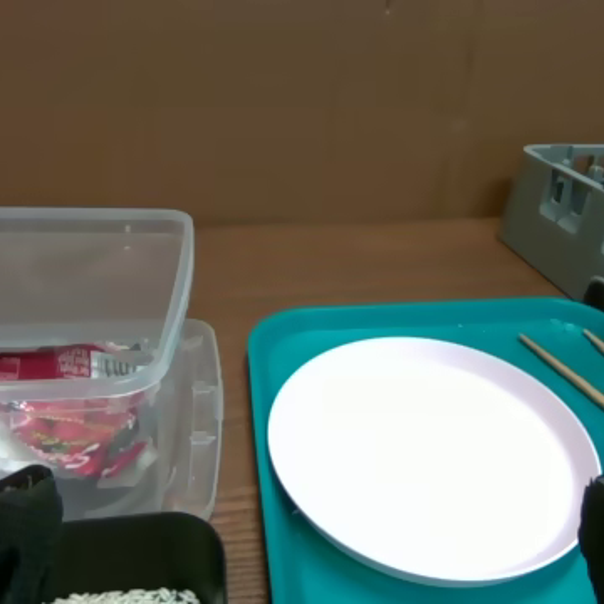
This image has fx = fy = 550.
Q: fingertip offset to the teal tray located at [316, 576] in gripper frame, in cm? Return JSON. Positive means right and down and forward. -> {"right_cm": -0.4, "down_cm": 15.5, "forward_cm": 10.2}
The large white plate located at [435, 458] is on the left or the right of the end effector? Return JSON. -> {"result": "right"}
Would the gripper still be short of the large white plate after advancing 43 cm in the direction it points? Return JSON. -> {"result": false}
